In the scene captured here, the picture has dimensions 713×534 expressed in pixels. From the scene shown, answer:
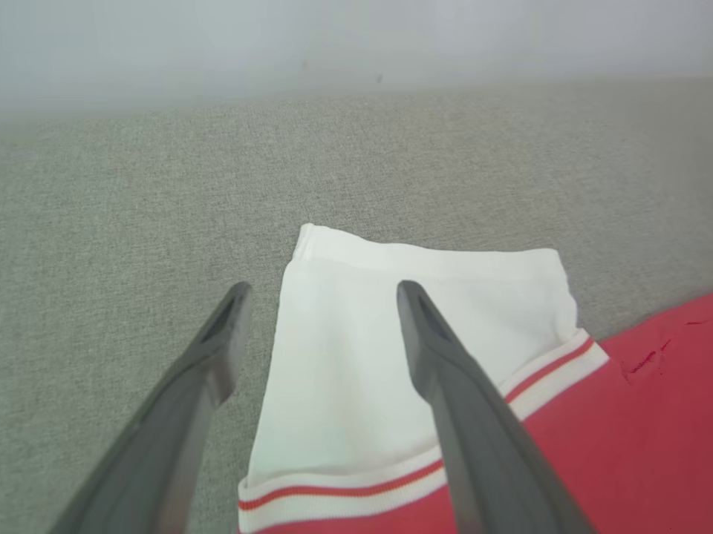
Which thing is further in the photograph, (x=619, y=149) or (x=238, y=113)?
(x=619, y=149)

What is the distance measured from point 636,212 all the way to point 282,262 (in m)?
0.225

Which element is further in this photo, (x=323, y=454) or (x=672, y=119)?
(x=672, y=119)

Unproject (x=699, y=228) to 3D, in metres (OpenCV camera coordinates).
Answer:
(0.221, -0.025, 0.241)

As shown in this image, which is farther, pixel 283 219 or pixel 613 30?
pixel 613 30

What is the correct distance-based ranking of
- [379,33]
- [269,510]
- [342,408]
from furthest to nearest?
[379,33] > [342,408] > [269,510]

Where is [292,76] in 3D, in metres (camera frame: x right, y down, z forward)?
(-0.069, -0.206, 0.386)

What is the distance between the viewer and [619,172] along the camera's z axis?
257 millimetres

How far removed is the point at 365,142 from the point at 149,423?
8.27 inches

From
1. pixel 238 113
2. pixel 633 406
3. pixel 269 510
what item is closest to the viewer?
pixel 269 510

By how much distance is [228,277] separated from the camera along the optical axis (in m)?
0.168

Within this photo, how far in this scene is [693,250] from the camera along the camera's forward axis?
23.0 centimetres

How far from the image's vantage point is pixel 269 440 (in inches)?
5.41

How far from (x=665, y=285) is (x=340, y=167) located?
0.198 metres

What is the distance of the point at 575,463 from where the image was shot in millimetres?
151

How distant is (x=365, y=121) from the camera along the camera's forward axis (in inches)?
9.70

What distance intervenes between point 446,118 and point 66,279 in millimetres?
252

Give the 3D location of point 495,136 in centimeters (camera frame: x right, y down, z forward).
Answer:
(9.6, -9.0, 25.8)

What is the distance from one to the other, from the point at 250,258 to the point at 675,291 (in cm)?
23.7

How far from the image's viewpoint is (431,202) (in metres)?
0.214

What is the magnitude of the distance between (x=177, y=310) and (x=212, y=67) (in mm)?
299

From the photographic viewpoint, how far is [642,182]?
0.837 feet

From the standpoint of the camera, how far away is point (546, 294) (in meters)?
0.190
